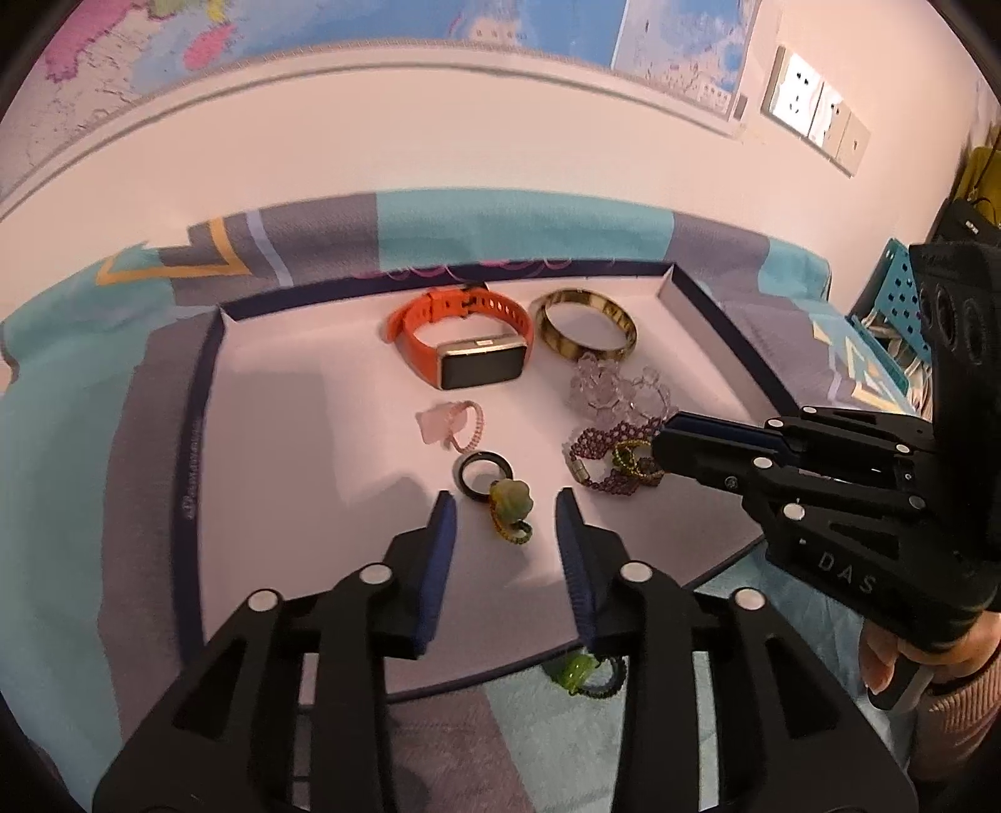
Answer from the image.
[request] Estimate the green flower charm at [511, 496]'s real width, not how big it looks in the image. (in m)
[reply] 0.014
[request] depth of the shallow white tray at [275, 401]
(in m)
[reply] 0.161
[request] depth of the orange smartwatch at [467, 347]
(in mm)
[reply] 167
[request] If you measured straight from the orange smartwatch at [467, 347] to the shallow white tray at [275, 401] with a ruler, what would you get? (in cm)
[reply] 9.6
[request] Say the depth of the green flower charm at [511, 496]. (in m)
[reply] 0.137
